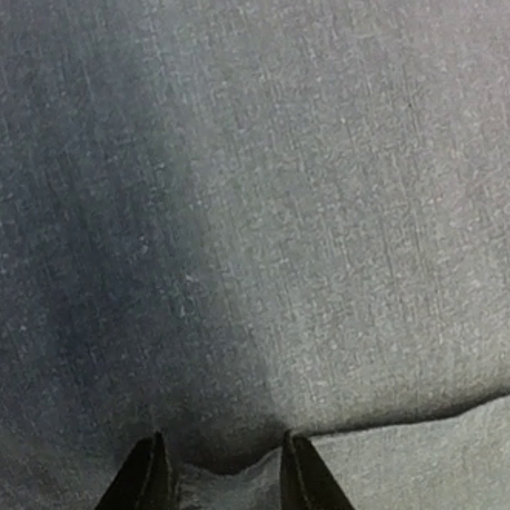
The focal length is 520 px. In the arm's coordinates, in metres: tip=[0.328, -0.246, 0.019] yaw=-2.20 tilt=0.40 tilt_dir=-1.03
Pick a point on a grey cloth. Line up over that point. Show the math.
Grey cloth: pixel (251, 127)
Going straight down, the gripper lands at: (219, 444)
Gap right in the image ≈ 0.008 m
Gap up in the image ≈ 0.065 m
Image right, in the arm's axes = (cos(yaw), sin(yaw)) = (cos(-2.20), sin(-2.20)) = (-0.589, -0.808)
Image up, in the arm's axes = (-sin(yaw), cos(yaw)) = (0.808, -0.589)
Move = gap right × image right + gap up × image up = 0.008 × (-0.589, -0.808) + 0.065 × (0.808, -0.589) = (0.048, -0.045) m
Goal = tip + move = (0.328, -0.246) + (0.048, -0.045) = (0.376, -0.291) m
Distance to move = √(0.048² + (-0.045)²) = 0.066 m
Lined up before moving (within 0.02 m)? 0.066 ≥ 0.02, so no
